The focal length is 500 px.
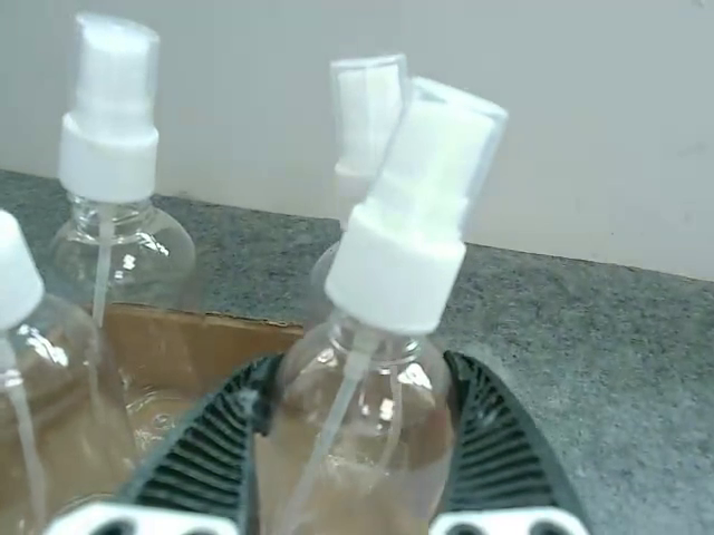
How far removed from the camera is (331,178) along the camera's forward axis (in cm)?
33.2

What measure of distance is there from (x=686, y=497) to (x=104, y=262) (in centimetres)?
22.6

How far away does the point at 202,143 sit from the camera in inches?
13.09

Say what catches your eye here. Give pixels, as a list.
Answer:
- clear bottle (363, 418)

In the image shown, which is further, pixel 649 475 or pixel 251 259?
pixel 251 259

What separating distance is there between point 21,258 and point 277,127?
0.237m

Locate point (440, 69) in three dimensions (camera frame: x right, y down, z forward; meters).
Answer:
(0.040, -0.113, 0.286)

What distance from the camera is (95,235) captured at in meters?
0.141

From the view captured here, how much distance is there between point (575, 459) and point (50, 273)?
0.277 metres

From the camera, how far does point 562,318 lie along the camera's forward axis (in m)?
0.282

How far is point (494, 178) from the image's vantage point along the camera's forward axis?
1.039 feet

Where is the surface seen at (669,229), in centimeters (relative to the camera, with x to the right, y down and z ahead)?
(19.0, -2.5, 32.0)

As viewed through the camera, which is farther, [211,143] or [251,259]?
[211,143]

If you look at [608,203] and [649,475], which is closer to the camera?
[649,475]

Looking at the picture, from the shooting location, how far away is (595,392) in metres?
0.237

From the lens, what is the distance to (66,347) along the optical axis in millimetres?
114

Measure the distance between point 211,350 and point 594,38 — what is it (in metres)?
0.248

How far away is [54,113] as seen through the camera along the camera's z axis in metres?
0.336
